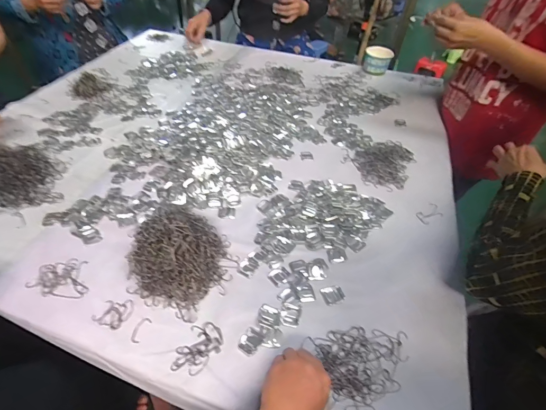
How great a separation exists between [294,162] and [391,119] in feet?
1.221

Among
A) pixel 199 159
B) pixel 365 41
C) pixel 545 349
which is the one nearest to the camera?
pixel 545 349

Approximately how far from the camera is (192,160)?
2.432ft

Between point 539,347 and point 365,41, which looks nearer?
point 539,347

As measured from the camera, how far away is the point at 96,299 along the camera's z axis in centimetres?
52.2

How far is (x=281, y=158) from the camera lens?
81.5cm

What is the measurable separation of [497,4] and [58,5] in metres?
1.284

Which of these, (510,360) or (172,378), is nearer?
(172,378)

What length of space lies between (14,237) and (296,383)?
0.587 m

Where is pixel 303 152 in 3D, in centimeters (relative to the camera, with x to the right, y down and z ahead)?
(7.9, -13.6, 84.2)

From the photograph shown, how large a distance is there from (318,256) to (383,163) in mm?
338

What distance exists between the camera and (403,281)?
1.921ft

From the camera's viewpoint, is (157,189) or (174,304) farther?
(157,189)

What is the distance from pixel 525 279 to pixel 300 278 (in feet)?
1.016

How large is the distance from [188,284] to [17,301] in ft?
0.910

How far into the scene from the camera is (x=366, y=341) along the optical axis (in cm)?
50.4

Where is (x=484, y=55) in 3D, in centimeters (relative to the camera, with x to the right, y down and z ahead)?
(51.5, -36.5, 81.2)

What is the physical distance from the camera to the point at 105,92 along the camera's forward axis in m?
0.986

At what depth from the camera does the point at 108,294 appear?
530mm

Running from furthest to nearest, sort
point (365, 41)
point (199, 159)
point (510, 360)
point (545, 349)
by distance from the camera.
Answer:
point (365, 41) → point (199, 159) → point (510, 360) → point (545, 349)

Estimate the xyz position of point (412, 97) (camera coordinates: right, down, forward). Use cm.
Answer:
(45.8, -35.3, 108.3)

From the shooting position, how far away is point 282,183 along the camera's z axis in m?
0.754

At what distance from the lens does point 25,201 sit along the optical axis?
65.8 cm
